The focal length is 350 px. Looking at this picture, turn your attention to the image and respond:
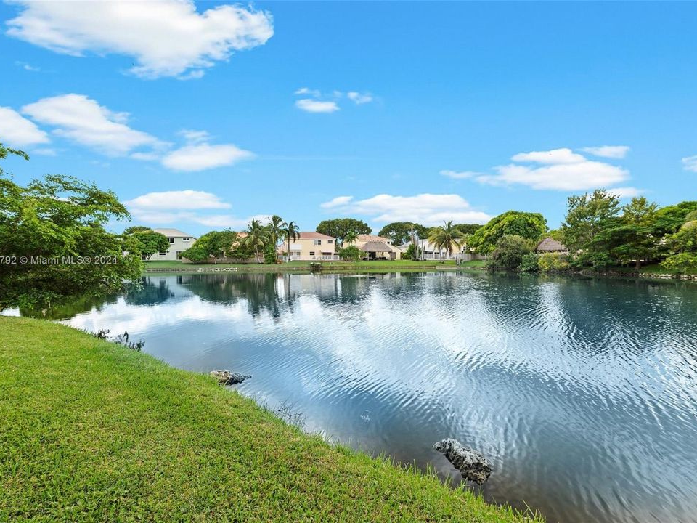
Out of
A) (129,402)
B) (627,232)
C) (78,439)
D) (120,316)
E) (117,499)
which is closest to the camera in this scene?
(117,499)

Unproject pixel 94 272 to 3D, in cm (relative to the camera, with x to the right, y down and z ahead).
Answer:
(-1030, 44, 1447)

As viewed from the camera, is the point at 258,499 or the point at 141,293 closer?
the point at 258,499

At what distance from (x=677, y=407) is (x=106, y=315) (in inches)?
1021

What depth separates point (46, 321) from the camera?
13.8 m

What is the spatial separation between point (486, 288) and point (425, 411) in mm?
29860

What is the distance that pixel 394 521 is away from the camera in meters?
3.95

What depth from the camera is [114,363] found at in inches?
336

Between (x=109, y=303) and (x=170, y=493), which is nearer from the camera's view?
(x=170, y=493)

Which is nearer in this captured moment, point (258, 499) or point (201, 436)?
point (258, 499)

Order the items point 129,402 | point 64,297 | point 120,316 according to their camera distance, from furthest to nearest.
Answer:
point 120,316 → point 64,297 → point 129,402

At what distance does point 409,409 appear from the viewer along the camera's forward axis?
8689 mm

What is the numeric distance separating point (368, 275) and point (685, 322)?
40608mm

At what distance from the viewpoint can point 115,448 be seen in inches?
188

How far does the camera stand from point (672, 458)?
654 centimetres

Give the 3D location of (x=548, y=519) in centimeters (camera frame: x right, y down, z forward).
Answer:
(290, 374, 508)

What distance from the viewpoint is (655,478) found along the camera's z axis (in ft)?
19.6

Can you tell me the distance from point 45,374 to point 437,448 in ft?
25.5

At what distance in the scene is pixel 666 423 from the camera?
7.86 metres

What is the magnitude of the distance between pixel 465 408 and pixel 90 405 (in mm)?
7811

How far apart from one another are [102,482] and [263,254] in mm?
72973

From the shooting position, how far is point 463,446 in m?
6.89

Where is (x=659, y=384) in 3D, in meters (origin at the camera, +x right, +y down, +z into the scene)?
(8.94, 3.54, 10.03)
